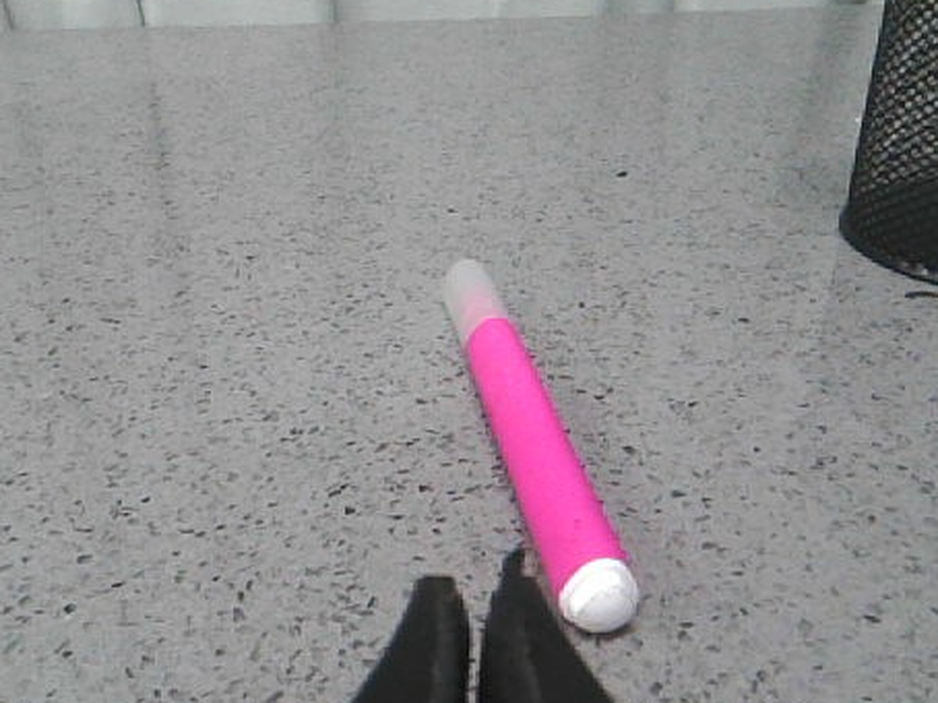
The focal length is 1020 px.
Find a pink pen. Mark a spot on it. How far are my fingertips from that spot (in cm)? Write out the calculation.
Where the fingertips would meet: at (472, 649), depth ≈ 11.6 cm
Pink pen: at (536, 447), depth ≈ 21.4 cm
Forward = object depth − fingertip depth = 21.4 − 11.6 = 9.8 cm
Right of the fingertips ≈ 1.3 cm
Down from the fingertips ≈ -1.5 cm
Distance = √(forward² + right² + down²) = √(9.8² + 1.3² + (-1.5)²) = 10.0 cm
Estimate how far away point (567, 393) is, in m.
0.257
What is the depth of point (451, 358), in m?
0.272
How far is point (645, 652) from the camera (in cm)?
18.7
